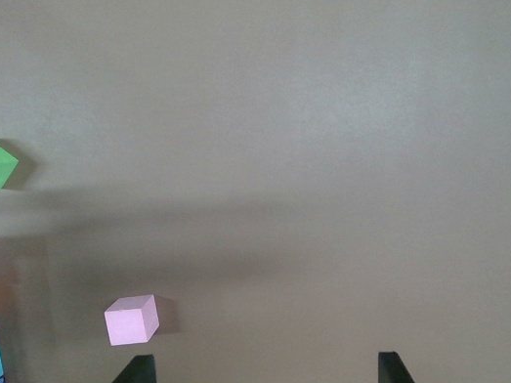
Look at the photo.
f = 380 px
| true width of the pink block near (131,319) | 8.1 cm |
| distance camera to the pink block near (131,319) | 59.8 cm |
